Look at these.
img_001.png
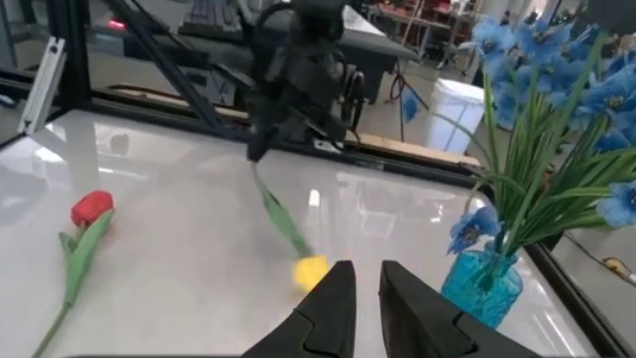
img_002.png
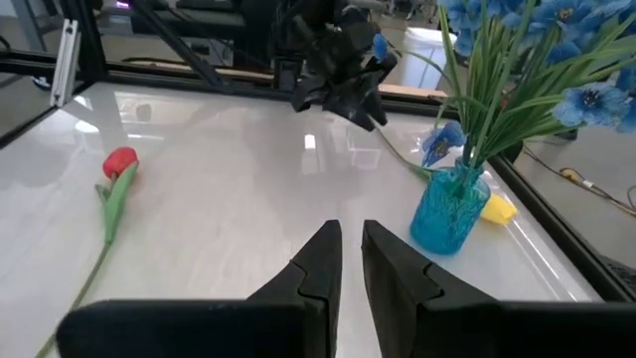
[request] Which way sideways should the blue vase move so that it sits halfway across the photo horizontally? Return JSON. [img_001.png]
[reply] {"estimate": "left"}
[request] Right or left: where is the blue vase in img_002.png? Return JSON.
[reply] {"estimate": "right"}
